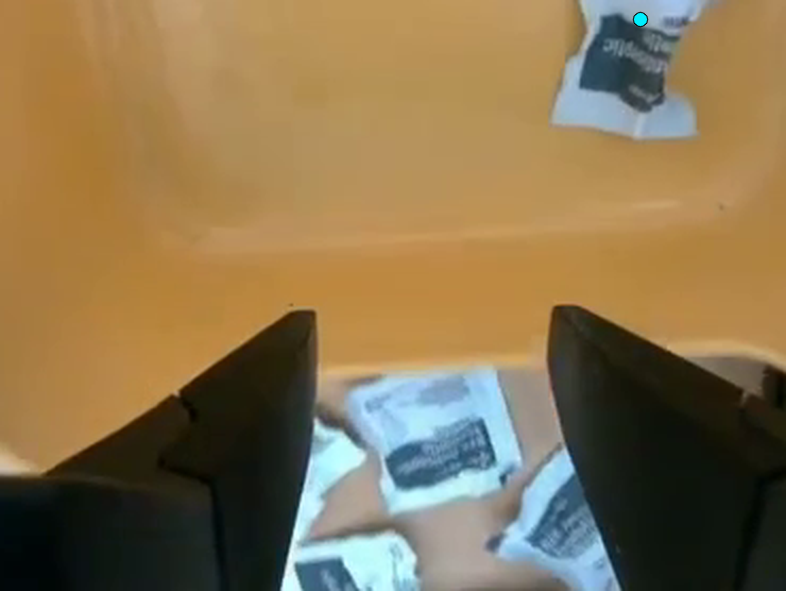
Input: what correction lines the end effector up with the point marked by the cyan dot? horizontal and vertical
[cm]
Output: Right by 5.6 cm / up by 4.2 cm
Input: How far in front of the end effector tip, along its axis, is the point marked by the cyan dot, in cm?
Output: 7.6 cm
